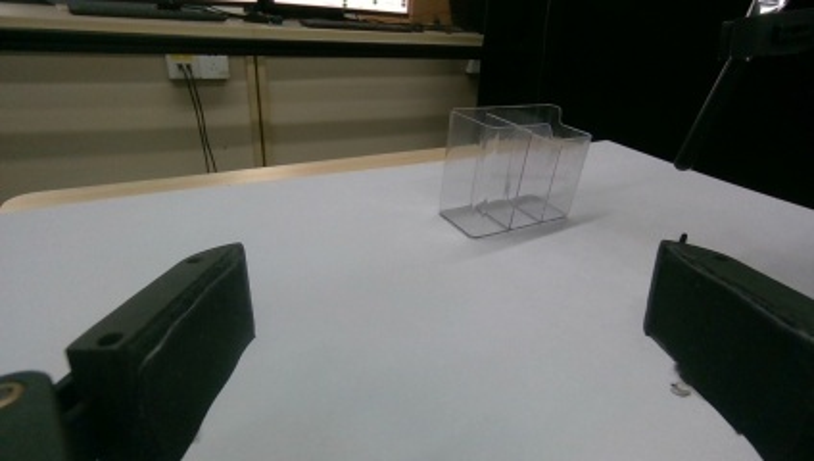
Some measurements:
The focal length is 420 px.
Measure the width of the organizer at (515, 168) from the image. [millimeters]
132mm.
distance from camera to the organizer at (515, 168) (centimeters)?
34.9cm.
